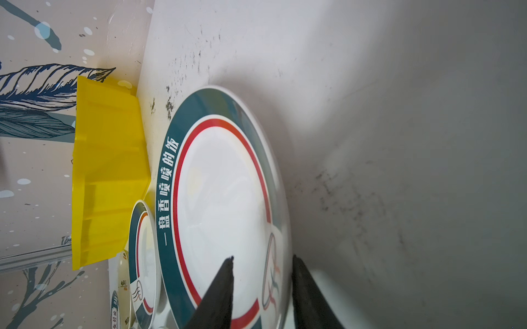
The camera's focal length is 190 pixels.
(1) I'm curious how long the yellow bin is. [cm] Roughly is fine.
Solution: Approx. 40 cm
(2) How far back from the lens is the yellow bin? [cm] Roughly is fine.
Solution: Approx. 30 cm
(3) What depth would a depth sensor at the camera report for the teal-and-red-rimmed plate seen at (222, 216)? [cm] Roughly is fine.
Solution: Approx. 15 cm
